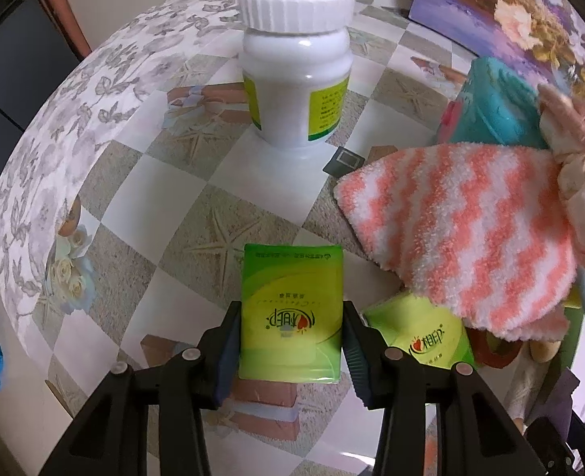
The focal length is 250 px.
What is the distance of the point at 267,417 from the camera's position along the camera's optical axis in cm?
11.1

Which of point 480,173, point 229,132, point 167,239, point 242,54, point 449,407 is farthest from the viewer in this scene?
point 229,132

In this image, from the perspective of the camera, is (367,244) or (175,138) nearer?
(367,244)

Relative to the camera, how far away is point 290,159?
0.501 feet

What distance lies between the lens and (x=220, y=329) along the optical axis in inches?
3.63

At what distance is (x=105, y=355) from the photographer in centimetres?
11.8

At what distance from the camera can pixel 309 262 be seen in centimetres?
10.9

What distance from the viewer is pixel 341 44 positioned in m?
0.085

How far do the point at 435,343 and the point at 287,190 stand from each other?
0.118m

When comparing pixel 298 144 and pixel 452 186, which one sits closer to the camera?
pixel 452 186

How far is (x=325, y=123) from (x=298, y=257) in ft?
0.252

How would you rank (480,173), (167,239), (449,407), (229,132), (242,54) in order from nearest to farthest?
(449,407) < (480,173) < (242,54) < (167,239) < (229,132)

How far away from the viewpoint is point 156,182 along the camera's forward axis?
0.150 meters

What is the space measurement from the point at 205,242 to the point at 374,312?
10.0cm

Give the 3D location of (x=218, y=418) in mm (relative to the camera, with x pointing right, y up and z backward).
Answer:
(-43, -104, -110)

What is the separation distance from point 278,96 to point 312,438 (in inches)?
7.21

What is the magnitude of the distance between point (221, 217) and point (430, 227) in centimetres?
11.2

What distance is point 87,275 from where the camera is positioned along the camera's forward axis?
0.132 metres

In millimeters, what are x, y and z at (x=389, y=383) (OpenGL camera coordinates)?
(32, -47, -66)

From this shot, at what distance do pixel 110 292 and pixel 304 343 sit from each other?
0.428 ft

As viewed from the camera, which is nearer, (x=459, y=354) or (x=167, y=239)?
(x=459, y=354)

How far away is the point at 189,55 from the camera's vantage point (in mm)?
193

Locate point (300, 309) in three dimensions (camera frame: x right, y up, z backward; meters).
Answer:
(0.004, -0.031, -0.103)
